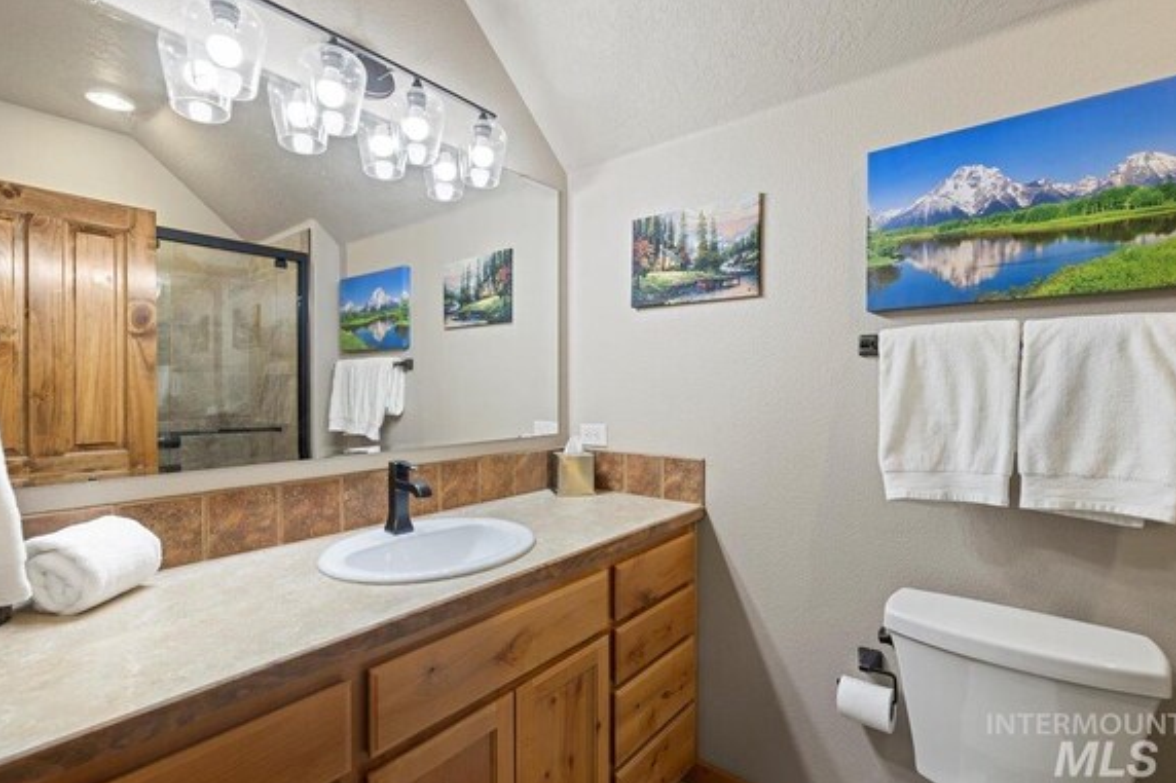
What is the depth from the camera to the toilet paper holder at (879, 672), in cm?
141.3
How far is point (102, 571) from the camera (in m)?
0.897
